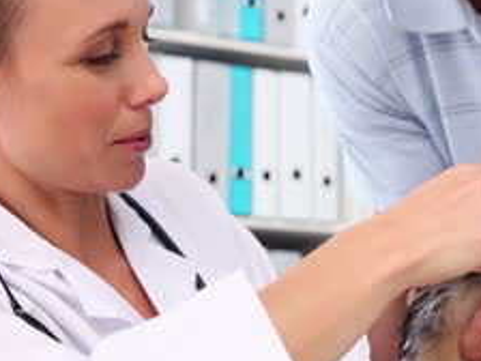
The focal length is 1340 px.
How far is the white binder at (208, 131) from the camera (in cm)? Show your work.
Opposite edges: (225, 66), (225, 201)
True span ≈ 32.0 cm
Span in pixels = 201 - 66 = 135 px
Distance = focal length · true span / span in pixels = 1340 · 32.0 / 135 = 317.6 cm
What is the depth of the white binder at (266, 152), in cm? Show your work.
Opposite edges: (266, 70), (266, 217)
True span ≈ 35.5 cm
Span in pixels = 217 - 70 = 147 px
Distance = focal length · true span / span in pixels = 1340 · 35.5 / 147 = 323.6 cm
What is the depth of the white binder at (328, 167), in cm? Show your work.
Opposite edges: (322, 100), (324, 221)
True span ≈ 30.1 cm
Span in pixels = √((324 - 322)² + (221 - 100)²) = 121 px
Distance = focal length · true span / span in pixels = 1340 · 30.1 / 121 = 333.3 cm
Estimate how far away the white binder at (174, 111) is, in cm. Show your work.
Opposite edges: (175, 57), (171, 160)
True span ≈ 23.9 cm
Span in pixels = √((175 - 171)² + (160 - 57)²) = 103 px
Distance = focal length · true span / span in pixels = 1340 · 23.9 / 103 = 310.9 cm
